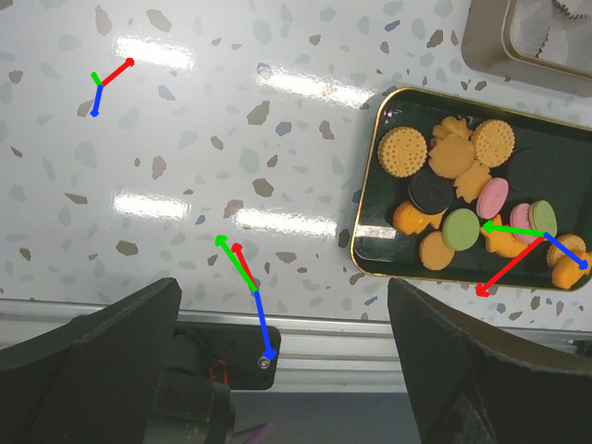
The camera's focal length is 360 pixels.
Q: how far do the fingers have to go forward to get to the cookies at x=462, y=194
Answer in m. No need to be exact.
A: 0.19 meters.
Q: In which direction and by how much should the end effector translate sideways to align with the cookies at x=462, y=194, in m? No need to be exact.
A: Right by 0.17 meters.
